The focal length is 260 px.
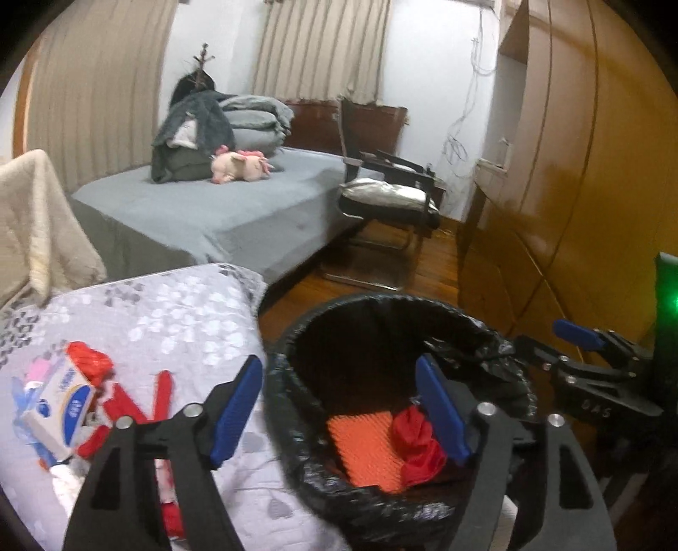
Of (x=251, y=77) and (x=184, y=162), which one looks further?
(x=251, y=77)

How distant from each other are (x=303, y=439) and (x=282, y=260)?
0.882 m

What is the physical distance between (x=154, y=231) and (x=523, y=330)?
1.079 metres

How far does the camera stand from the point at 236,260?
77.4cm

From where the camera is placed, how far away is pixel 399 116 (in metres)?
1.880

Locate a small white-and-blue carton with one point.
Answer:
[59, 403]

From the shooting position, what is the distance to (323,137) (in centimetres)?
221.2

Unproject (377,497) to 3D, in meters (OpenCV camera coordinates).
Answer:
(0.031, 0.164, 0.154)

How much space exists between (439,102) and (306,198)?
1752 mm

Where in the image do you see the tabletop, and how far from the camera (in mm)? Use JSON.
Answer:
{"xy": [169, 305], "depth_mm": 335}

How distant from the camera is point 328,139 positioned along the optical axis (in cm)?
220.5

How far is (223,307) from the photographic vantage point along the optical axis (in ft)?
1.137

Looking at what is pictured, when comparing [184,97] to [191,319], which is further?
[184,97]

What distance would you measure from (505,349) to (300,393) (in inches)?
11.22

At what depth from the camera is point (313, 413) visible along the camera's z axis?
0.239 m

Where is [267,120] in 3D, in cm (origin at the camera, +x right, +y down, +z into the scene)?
(-39.4, -92.6, 117.4)

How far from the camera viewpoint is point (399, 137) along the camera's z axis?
2.017 meters

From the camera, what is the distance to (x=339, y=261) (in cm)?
150.5

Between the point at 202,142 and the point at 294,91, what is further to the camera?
the point at 294,91
